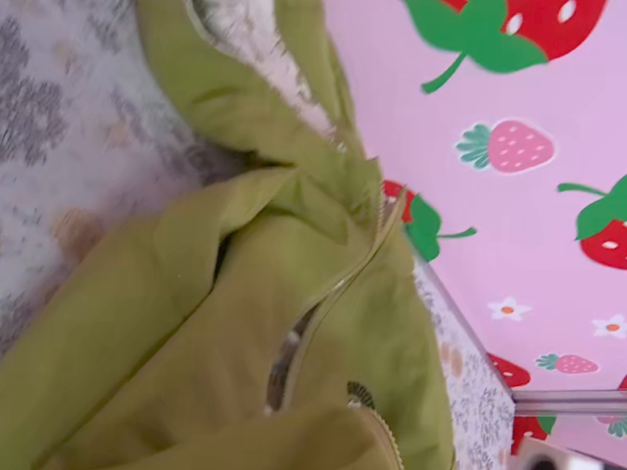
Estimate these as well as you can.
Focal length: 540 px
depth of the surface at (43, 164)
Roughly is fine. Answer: 32 centimeters or so.
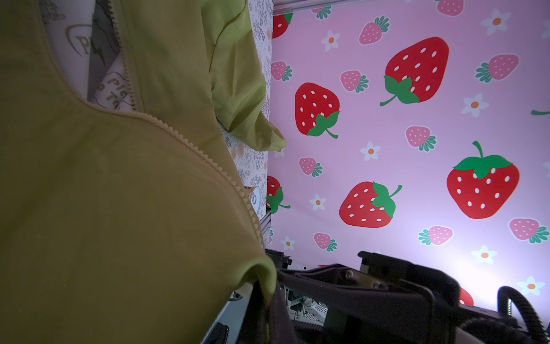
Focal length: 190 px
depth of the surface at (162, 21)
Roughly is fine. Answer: 19 centimeters or so.
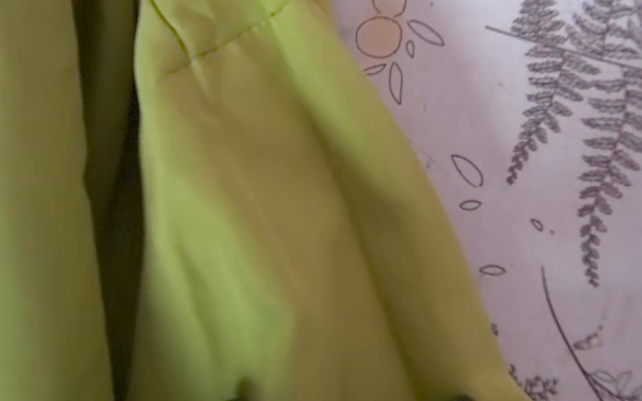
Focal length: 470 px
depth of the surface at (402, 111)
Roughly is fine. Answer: 12 centimeters or so.
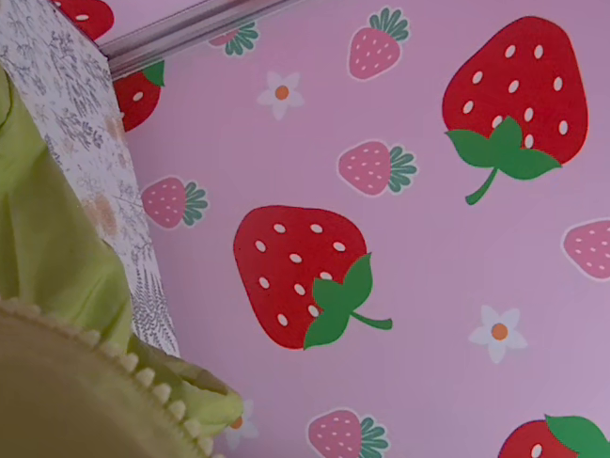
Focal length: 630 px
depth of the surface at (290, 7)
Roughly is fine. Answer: 83 centimeters or so.
